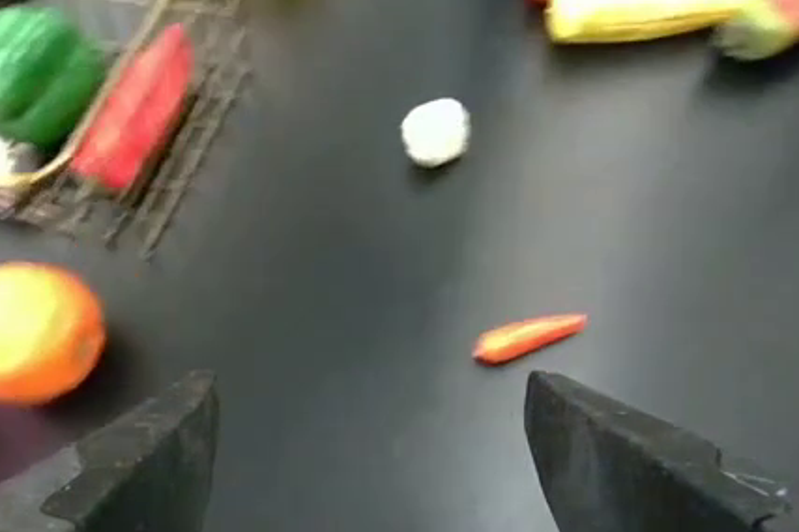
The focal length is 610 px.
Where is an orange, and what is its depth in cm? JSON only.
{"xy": [21, 332], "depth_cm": 28.6}
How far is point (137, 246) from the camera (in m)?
0.37
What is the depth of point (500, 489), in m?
0.28
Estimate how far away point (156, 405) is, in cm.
8.9
